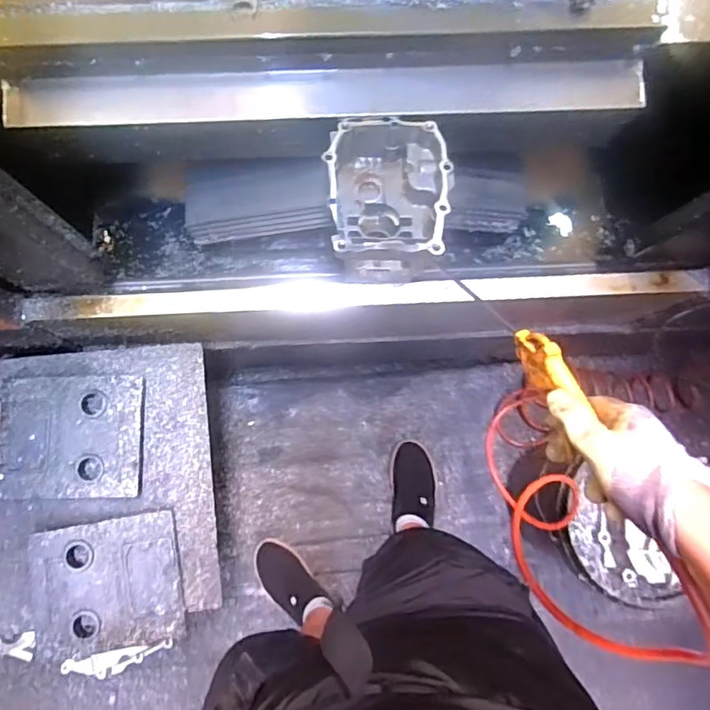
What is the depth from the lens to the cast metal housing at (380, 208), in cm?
86.8
